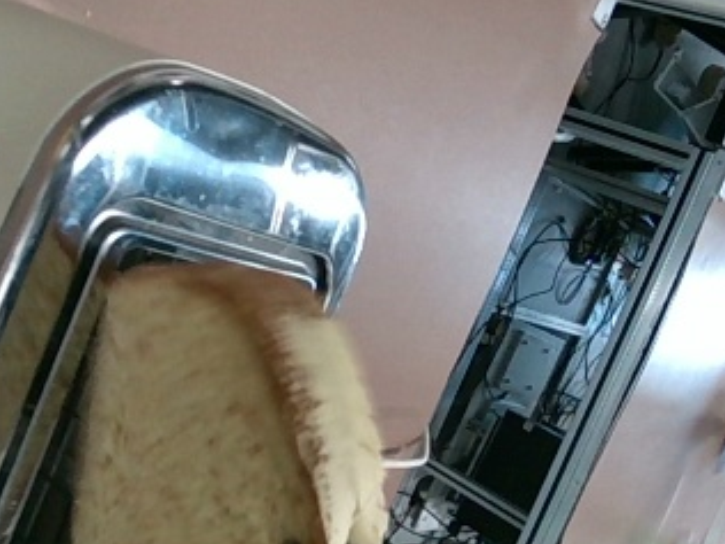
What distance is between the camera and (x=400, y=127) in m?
0.652

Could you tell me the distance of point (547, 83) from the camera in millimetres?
801

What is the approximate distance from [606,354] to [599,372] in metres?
0.032

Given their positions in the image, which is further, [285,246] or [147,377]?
[285,246]

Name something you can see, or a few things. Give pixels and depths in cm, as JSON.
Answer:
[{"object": "bread", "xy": [191, 478], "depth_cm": 18.5}]

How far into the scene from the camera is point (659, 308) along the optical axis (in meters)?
1.390

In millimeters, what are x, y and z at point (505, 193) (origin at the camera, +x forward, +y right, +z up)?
(820, 133, 72)

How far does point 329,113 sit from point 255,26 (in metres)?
0.095

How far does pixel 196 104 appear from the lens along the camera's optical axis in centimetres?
26.0

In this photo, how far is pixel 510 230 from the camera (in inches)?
33.49

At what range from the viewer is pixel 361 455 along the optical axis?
0.165 meters

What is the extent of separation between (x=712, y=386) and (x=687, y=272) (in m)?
0.590

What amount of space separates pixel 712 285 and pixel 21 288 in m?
1.510

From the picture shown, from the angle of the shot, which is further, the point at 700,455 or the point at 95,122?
the point at 700,455

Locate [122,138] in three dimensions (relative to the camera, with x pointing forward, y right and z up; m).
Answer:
(0.244, -0.065, 0.036)

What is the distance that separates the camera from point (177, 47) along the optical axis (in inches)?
18.56

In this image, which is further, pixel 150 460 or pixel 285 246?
pixel 285 246

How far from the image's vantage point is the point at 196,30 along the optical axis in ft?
1.564
